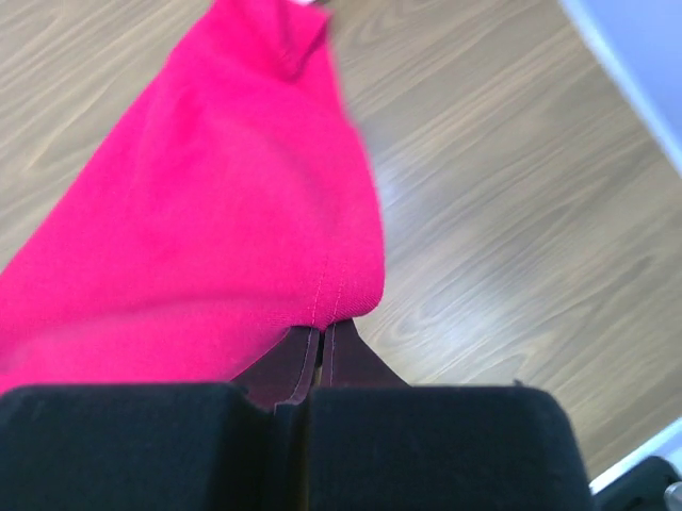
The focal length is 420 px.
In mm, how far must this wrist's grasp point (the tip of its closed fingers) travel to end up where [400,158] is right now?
224

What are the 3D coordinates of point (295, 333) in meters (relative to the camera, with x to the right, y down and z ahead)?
(-0.013, 0.020, 0.112)

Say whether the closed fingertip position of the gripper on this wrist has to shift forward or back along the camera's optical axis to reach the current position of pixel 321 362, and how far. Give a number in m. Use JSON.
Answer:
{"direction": "back", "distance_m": 0.055}

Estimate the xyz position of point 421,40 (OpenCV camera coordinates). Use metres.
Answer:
(0.064, -0.180, 0.345)

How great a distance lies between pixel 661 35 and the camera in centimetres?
33.7

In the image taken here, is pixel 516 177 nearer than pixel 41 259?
No

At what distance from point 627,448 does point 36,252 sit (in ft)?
1.60

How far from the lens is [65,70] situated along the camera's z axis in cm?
34.0

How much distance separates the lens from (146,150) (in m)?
0.30

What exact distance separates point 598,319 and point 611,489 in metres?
0.14

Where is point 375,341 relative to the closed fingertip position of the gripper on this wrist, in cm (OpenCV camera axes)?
(3.2, 4.8, 18.9)

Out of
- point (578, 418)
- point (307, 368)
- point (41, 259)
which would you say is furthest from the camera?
point (578, 418)

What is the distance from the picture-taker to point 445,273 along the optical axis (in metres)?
0.34

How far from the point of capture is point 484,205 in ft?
1.12

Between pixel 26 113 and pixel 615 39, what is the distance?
19.83 inches

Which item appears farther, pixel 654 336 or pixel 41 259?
pixel 654 336

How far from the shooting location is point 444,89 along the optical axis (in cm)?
34.4

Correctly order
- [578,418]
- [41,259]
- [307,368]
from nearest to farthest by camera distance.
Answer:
[307,368] < [41,259] < [578,418]

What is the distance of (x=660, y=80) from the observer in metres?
0.35

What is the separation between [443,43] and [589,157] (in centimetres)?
15.4

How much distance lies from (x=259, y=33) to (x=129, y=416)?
353 millimetres

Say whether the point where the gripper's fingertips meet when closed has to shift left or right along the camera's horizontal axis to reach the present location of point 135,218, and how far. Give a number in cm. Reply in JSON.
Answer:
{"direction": "left", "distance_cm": 14.1}

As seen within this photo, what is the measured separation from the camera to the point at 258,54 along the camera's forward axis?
0.32m

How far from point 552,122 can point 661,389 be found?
0.780 ft

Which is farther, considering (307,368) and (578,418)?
(578,418)

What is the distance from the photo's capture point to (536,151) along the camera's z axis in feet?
1.13

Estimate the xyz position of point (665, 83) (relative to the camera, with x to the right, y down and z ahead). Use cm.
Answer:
(27.5, -14.9, 35.4)
